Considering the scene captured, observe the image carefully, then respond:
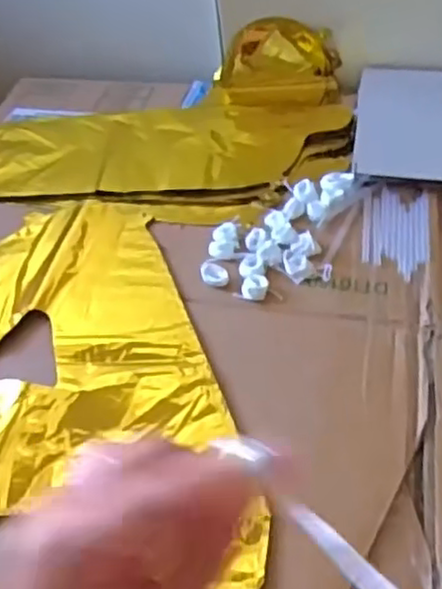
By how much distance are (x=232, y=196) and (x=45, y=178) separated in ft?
0.62

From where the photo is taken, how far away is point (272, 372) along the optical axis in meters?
0.50

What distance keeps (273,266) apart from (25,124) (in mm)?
360

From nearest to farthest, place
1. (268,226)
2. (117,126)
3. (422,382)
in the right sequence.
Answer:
(422,382), (268,226), (117,126)

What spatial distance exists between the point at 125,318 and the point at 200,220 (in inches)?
4.93

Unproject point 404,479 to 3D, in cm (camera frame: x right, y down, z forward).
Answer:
(11.7, 11.7, 44.2)

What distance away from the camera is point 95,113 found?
748 millimetres

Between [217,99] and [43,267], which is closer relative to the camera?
[43,267]

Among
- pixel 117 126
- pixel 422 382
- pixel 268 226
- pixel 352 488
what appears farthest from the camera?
pixel 117 126

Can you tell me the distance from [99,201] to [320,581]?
0.39m

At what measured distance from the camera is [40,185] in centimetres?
67.3

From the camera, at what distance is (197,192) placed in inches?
25.36

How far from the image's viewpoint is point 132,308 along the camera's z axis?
54.7 centimetres

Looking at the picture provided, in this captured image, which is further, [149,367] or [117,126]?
[117,126]

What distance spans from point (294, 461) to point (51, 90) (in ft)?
1.82

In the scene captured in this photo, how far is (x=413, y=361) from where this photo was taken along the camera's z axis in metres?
0.49

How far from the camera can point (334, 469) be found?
44.2 cm

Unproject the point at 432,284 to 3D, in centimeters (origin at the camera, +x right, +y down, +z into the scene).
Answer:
(16.7, -0.8, 53.8)

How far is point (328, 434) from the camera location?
461 mm

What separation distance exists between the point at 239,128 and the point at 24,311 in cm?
29.4

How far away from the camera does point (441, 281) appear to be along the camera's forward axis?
53.9 centimetres

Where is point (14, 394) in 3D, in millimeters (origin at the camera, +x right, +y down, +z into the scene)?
(-146, 70, 502)

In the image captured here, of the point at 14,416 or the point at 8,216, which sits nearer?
the point at 14,416
